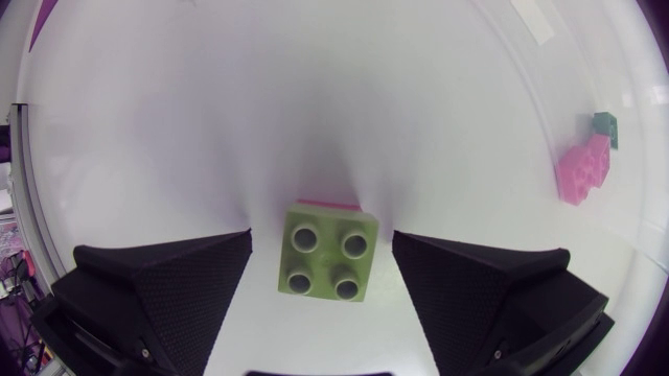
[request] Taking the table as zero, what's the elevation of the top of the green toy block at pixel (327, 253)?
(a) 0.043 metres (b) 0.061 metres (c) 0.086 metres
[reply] a
